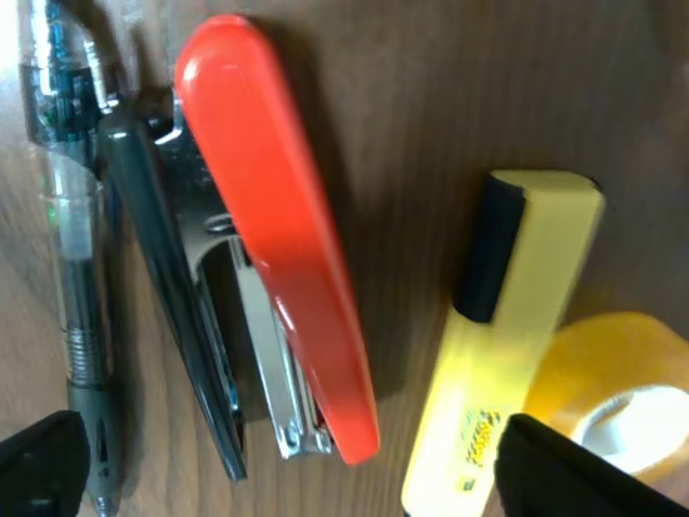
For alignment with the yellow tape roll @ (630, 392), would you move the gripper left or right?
Right
